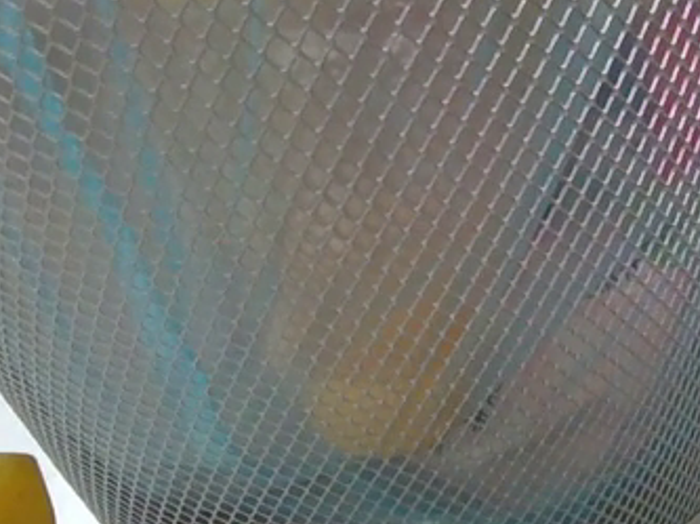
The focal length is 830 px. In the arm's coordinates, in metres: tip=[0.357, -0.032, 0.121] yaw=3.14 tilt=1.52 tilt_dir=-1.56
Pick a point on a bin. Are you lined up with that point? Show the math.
Bin: pixel (314, 55)
Spot straight below the gripper: below the image
Gap right in the image ≈ -0.010 m
Gap up in the image ≈ 0.031 m
Image right, in the arm's axes = (cos(yaw), sin(yaw)) = (cos(3.14), sin(3.14)) = (-1.000, 0.002)
Image up, in the arm's axes = (-sin(yaw), cos(yaw)) = (-0.002, -1.000)
Move = gap right · image right + gap up · image up = -0.010 · (-1.000, 0.002) + 0.031 · (-0.002, -1.000) = (0.010, -0.031) m
Target = tip + move = (0.357, -0.032) + (0.010, -0.031) = (0.367, -0.063) m
Length of the move = √(0.010² + (-0.031)²) = 0.033 m
Lined up (within 0.02 m)? 0.033 ≥ 0.02, so no
